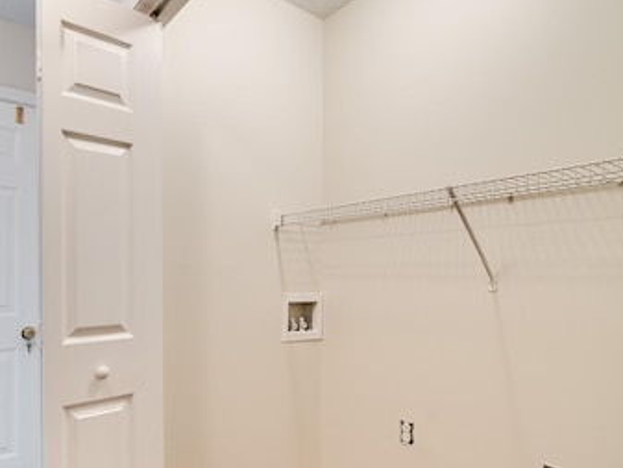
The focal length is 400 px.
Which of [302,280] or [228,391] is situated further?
[302,280]

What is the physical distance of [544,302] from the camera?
1.51 metres

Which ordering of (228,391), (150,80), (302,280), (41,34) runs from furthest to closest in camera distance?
(302,280), (228,391), (150,80), (41,34)

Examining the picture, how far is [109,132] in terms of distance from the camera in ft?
3.90

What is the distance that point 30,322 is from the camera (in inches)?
71.6

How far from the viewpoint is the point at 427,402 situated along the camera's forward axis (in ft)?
5.64

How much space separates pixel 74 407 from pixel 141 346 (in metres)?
0.27

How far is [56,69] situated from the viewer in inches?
42.6

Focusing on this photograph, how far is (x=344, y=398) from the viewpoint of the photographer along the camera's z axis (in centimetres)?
197

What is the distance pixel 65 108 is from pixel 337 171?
4.32 feet

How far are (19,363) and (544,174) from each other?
7.87 ft

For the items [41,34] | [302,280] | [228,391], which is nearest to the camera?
[41,34]

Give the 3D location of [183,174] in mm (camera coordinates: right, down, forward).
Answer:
(-550, -241, 1624)

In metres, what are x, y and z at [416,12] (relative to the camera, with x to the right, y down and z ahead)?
(0.39, -0.91, 1.93)

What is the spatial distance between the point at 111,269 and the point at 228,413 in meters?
0.89

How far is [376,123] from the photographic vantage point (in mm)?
2006

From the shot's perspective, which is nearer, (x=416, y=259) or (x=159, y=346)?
(x=159, y=346)

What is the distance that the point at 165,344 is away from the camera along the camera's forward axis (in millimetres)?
1505

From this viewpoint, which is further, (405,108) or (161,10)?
(405,108)

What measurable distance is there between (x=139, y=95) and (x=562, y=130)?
1364 mm

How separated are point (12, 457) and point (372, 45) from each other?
2.71 m

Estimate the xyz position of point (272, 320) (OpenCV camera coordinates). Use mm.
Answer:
(-212, 420, 1894)

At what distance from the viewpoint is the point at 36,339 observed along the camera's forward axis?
71.3 inches
